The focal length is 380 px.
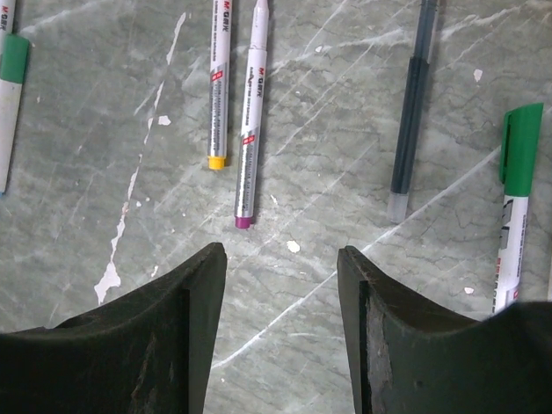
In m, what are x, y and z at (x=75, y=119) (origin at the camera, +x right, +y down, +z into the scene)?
(-0.137, -0.060, 0.267)

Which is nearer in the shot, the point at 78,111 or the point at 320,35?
the point at 320,35

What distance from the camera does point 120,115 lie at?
0.827ft

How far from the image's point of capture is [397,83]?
0.187 m

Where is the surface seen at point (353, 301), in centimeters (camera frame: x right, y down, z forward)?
(2.1, 2.5, 10.2)

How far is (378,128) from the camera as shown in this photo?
195 millimetres

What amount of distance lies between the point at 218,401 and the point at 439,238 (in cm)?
19.1

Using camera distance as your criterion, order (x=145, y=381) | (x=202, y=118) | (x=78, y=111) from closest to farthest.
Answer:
(x=145, y=381)
(x=202, y=118)
(x=78, y=111)

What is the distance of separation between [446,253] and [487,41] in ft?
0.341

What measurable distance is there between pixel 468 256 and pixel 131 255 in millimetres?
217

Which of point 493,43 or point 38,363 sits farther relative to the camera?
point 493,43

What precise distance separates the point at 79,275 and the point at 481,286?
0.276 m

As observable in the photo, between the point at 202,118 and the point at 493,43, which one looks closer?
the point at 493,43

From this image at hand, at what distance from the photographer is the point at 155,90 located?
239mm

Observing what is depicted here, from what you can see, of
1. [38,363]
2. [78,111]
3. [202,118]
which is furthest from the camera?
[78,111]

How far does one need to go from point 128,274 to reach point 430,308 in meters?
0.242

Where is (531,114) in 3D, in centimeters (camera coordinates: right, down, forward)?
(11.2, -4.0, 16.0)

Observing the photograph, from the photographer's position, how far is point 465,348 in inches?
1.68

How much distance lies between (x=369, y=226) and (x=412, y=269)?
1.29 inches

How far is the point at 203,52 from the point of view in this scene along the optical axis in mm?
222

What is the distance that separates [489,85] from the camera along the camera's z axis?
17.2cm

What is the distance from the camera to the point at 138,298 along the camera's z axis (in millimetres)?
95

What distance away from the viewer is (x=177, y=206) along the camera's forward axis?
0.250 metres
